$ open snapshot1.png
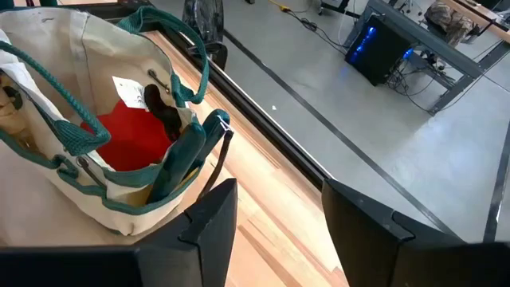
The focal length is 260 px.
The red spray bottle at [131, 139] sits 190 mm from the gripper's fingertips.
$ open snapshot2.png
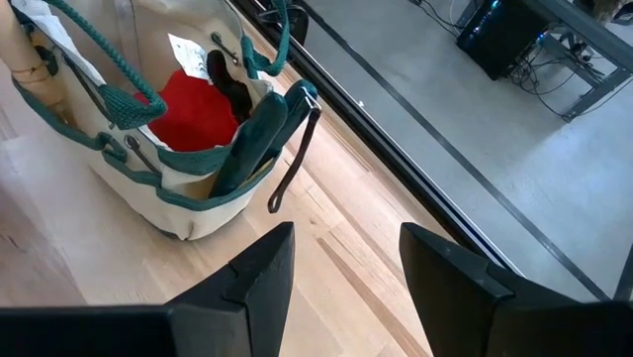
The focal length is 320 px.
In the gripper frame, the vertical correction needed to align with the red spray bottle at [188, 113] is 16 mm up.
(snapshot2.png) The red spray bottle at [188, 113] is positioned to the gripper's left.
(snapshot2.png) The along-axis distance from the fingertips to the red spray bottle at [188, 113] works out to 148 mm.
